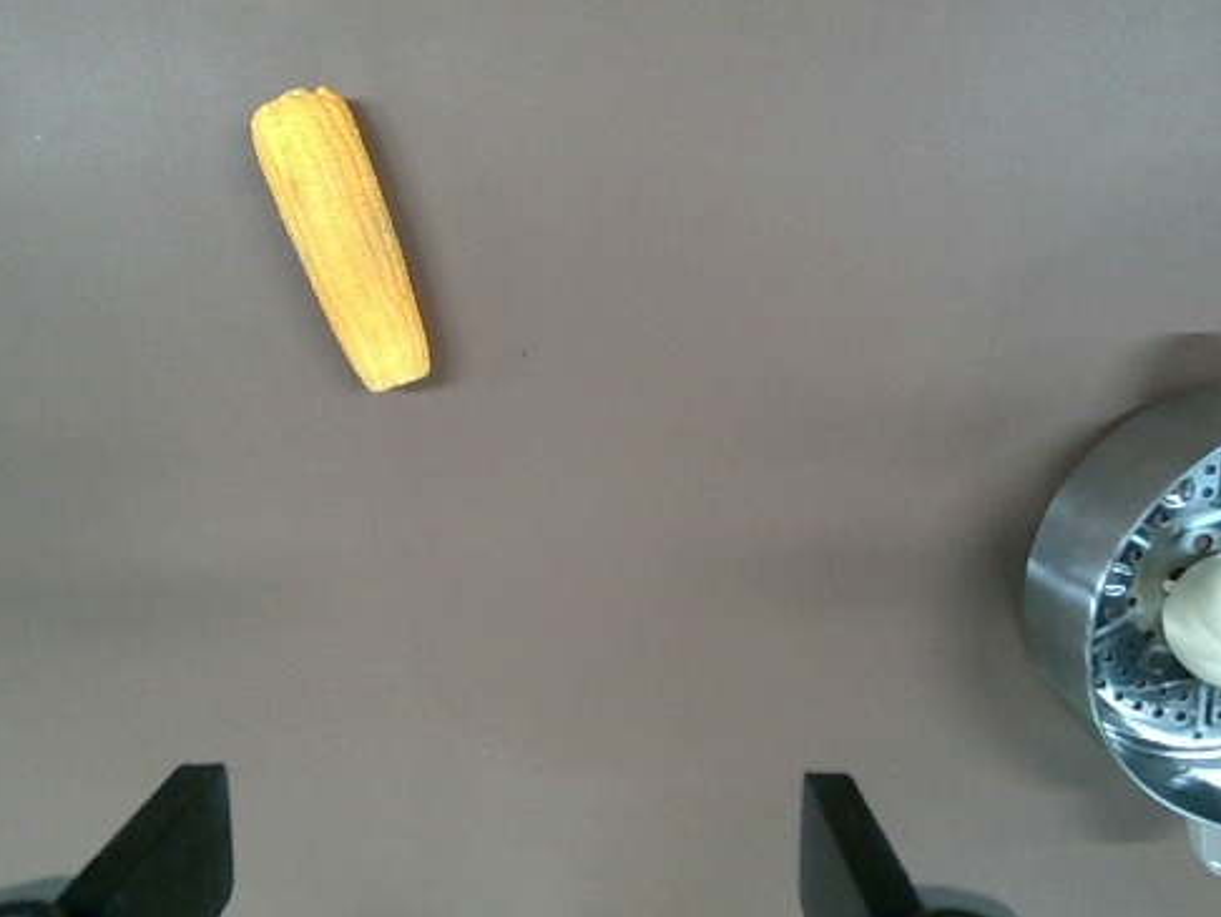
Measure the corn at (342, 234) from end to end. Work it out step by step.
True size ≈ 15.0 cm
Edges: (288, 94), (399, 383)
Apparent size = sqrt((399 - 288)^2 + (383 - 94)^2) = 310 px
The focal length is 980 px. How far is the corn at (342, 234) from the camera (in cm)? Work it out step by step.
Distance = focal length * true size / apparent size = 980 * 15.0 / 310 = 47.4 cm
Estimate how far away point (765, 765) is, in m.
0.60
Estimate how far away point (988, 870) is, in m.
0.62
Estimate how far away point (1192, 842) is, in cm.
61.3
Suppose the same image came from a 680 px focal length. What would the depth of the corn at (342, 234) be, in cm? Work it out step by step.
Distance = focal length * true size / apparent size = 680 * 15.0 / 310 = 32.9 cm
